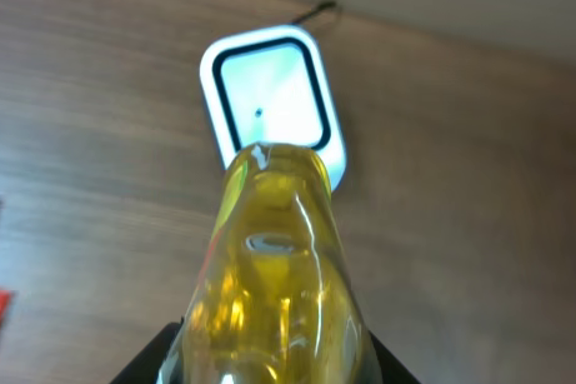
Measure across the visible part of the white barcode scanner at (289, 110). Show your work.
Physical size ≈ 9.1 cm
Edges: (212, 130), (332, 100)
Size in the image = √((332 − 212)² + (130 − 100)²) = 124 px
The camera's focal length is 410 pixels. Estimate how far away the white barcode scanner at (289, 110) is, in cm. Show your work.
Distance = focal length × physical size / size in the image = 410 × 9.1 / 124 = 30.1 cm
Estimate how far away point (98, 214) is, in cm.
32.4
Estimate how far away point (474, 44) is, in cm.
42.3
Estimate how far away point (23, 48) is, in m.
0.355
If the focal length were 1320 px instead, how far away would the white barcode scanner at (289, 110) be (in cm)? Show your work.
Distance = focal length × physical size / size in the image = 1320 × 9.1 / 124 = 96.9 cm
